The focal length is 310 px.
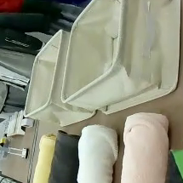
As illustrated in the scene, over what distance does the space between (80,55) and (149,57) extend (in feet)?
0.946

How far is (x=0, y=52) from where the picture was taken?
6.435 feet

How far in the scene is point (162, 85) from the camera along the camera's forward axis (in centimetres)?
52.9

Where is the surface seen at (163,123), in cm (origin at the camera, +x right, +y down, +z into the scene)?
(11.9, 5.3, 50.7)

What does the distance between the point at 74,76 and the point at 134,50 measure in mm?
279

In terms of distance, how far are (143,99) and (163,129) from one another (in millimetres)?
119

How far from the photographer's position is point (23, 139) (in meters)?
2.149

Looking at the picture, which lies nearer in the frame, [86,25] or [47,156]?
[86,25]

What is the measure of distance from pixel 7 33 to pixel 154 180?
1.608m

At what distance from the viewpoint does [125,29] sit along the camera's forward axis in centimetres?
50.0

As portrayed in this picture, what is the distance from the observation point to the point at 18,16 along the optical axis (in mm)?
1881

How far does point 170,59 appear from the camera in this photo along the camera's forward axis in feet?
1.753

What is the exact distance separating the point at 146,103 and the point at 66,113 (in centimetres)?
30.5

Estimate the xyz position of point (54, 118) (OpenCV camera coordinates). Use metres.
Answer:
(-0.113, 0.084, 0.955)

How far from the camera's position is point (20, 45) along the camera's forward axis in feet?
6.404

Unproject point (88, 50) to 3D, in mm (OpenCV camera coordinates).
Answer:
(-9, -103, 780)

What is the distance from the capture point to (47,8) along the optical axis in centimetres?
208.8

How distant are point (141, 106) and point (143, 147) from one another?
6.16 inches

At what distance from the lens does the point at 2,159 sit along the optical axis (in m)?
2.599
